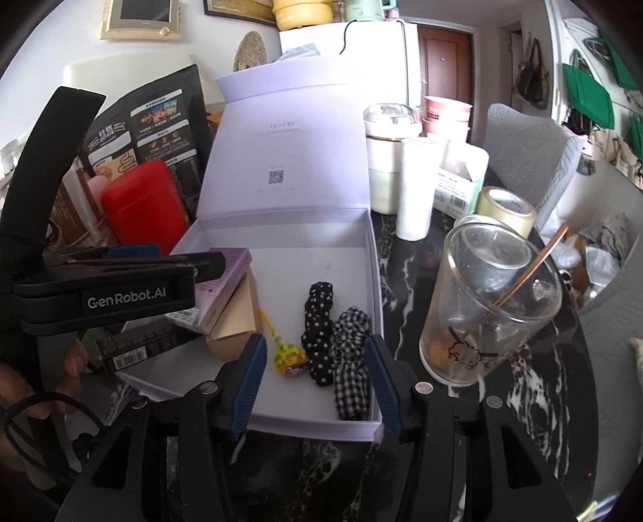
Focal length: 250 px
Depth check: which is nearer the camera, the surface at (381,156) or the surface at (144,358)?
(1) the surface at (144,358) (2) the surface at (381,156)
1
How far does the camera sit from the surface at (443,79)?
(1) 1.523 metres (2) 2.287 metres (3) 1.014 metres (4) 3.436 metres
2
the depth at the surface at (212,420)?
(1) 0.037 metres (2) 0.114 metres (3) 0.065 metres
3
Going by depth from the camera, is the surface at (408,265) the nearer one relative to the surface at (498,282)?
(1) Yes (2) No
2
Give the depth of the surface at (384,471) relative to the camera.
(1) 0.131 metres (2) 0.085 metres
1
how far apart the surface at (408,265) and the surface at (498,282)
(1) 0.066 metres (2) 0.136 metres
2
